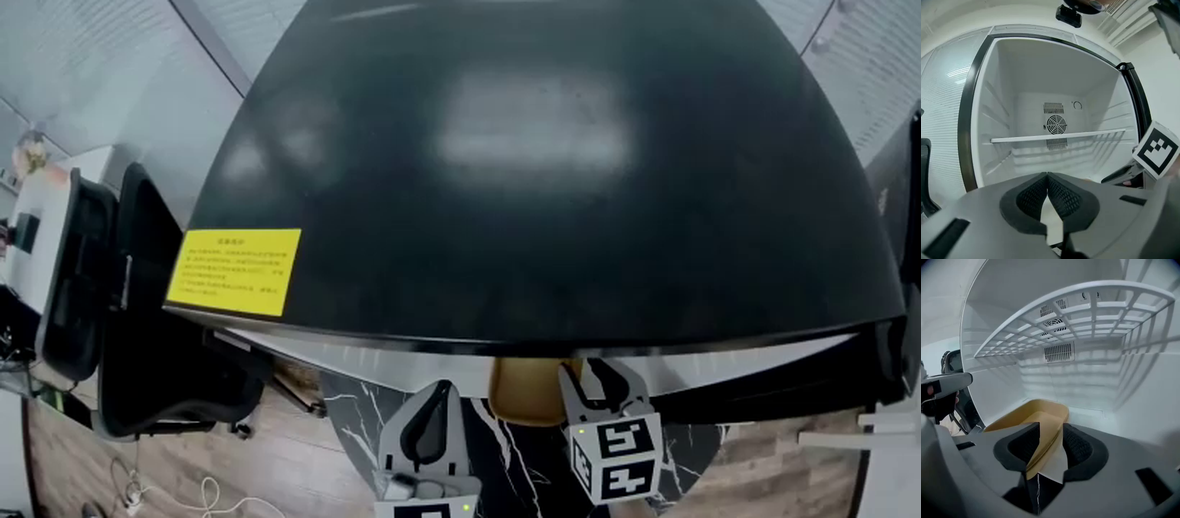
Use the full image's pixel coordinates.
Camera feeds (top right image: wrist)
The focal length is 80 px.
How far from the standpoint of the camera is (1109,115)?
27.5cm

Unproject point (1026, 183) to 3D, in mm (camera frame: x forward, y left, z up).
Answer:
(75, 25, -57)

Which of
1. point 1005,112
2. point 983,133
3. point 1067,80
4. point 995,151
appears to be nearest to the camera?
point 983,133

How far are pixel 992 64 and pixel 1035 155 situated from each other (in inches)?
11.33

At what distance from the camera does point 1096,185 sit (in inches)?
2.63

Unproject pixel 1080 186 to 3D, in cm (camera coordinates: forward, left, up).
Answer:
(6.9, -3.0, -5.6)

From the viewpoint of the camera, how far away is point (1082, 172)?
338mm

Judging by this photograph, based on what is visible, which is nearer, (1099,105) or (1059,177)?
(1059,177)

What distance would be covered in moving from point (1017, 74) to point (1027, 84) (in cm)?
6.0

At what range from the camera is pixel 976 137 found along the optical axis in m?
0.07

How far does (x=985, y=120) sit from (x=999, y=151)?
0.07 m

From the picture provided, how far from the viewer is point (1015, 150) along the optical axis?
0.27 m

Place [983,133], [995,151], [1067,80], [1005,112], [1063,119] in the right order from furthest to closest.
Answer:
1. [1063,119]
2. [1067,80]
3. [1005,112]
4. [995,151]
5. [983,133]

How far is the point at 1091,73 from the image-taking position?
0.734ft

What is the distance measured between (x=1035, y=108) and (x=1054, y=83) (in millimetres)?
119

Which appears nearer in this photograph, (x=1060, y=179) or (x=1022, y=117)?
(x=1060, y=179)

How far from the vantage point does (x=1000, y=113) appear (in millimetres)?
158

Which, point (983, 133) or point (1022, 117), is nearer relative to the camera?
point (983, 133)

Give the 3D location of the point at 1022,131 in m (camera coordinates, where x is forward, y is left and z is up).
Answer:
(0.290, 0.104, -0.007)

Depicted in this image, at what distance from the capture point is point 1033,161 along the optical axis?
0.937ft

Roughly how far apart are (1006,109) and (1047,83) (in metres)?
0.17

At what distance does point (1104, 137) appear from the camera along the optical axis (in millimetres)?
302

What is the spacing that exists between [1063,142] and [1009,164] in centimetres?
21.9
